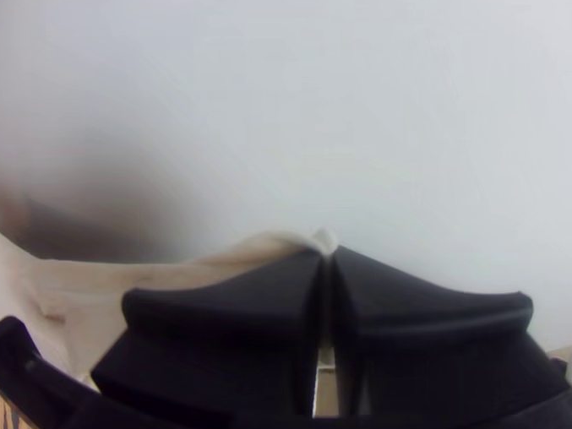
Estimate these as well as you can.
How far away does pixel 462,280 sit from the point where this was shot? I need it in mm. 328
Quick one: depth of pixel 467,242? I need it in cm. 30.2
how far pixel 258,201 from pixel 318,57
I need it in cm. 16.6
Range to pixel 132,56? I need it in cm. 27.1
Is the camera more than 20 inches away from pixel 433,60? no
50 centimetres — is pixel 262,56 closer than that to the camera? yes
